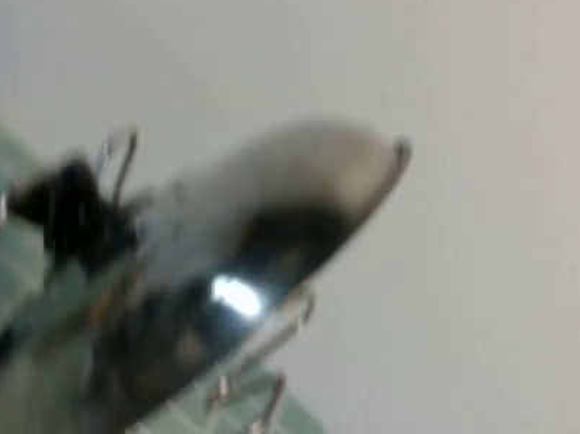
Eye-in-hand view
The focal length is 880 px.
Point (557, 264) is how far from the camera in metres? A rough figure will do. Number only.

0.61

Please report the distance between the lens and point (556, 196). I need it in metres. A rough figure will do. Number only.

0.59

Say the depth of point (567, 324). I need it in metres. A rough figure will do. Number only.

0.63

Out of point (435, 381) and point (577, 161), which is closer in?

point (577, 161)

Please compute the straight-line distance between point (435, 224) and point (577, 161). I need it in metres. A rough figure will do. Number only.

0.10

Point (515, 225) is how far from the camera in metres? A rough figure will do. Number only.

0.60

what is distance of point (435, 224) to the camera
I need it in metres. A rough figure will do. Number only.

0.61

